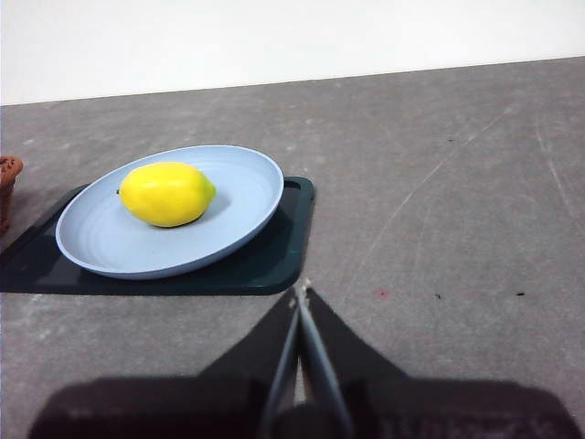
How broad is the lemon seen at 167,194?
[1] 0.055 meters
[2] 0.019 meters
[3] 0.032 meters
[1]
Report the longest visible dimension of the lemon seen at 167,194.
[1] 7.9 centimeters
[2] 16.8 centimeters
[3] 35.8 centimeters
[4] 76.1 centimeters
[1]
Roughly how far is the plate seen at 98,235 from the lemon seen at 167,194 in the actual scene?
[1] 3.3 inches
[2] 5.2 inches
[1]
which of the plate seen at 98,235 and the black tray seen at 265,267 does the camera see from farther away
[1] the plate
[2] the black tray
[1]
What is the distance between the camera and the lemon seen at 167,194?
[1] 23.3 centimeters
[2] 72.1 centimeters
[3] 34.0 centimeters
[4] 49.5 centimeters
[3]
